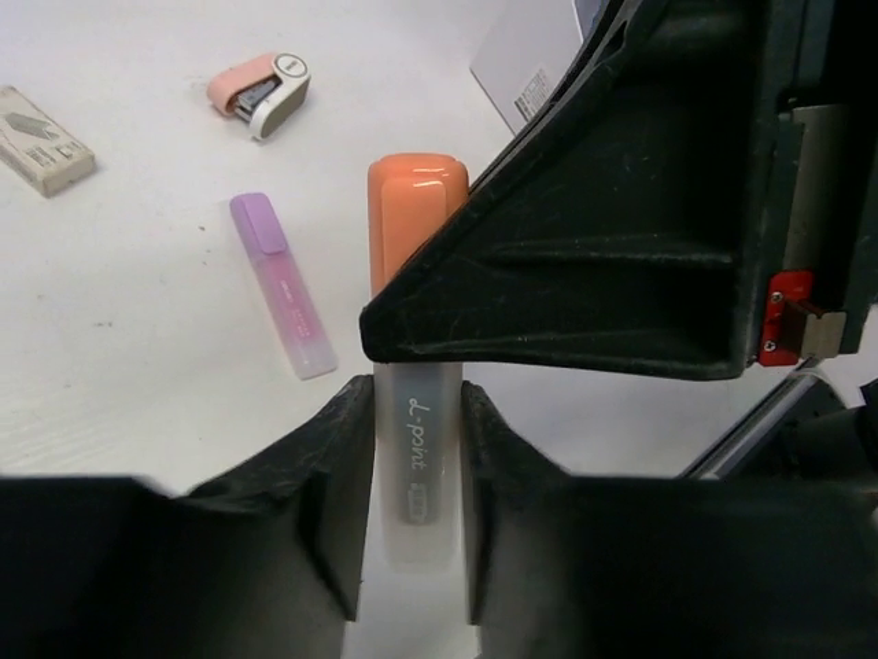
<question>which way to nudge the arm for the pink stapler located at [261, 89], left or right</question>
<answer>Left.</answer>
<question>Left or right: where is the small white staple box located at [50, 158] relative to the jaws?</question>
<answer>Left.</answer>
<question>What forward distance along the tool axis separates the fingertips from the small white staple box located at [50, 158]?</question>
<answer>16.0 centimeters.</answer>
